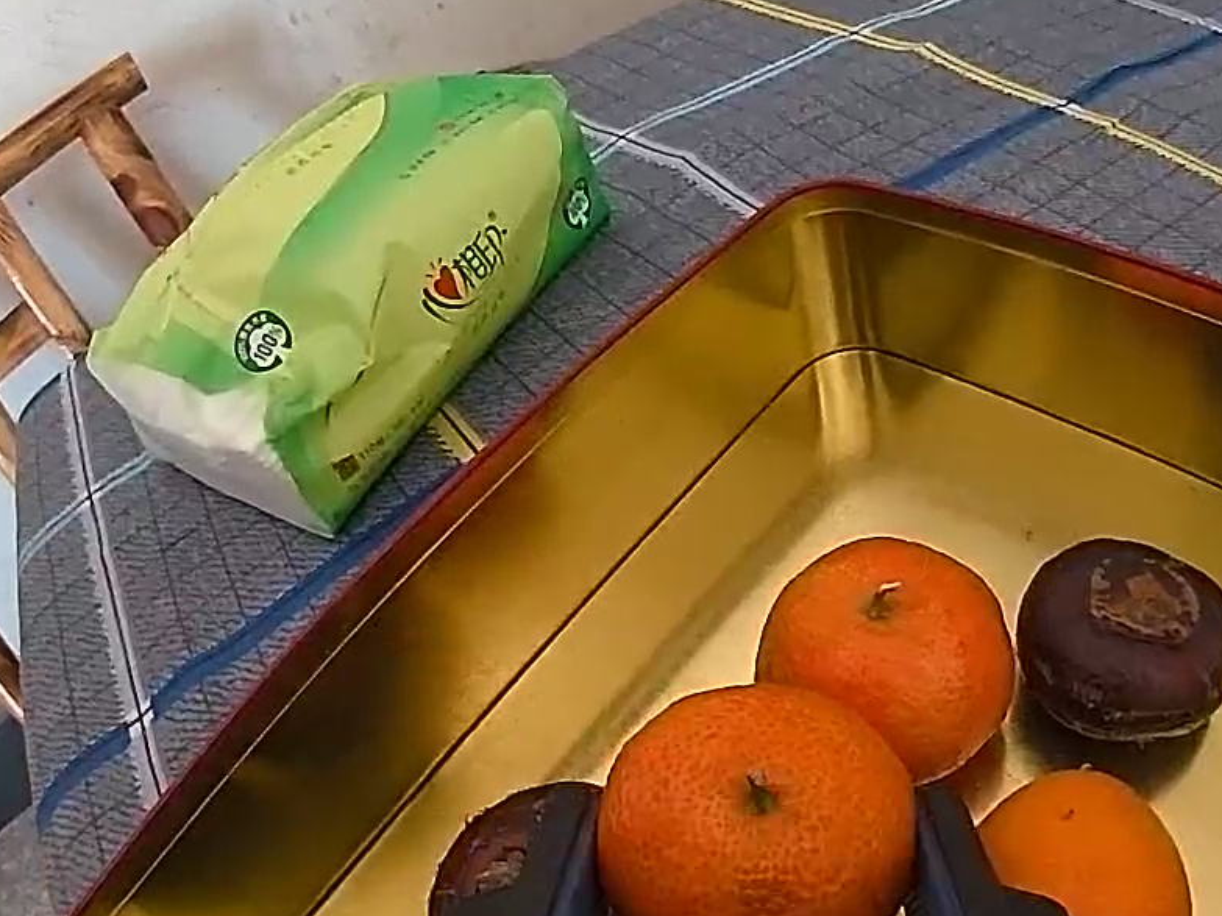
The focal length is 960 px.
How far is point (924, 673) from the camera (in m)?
0.137
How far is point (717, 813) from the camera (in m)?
0.103
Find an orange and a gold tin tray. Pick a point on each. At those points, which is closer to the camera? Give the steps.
Orange: at (753, 807), depth ≈ 10.2 cm
Gold tin tray: at (994, 392), depth ≈ 20.2 cm
Depths: 10.2 < 20.2
Closer: orange
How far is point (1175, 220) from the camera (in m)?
0.237
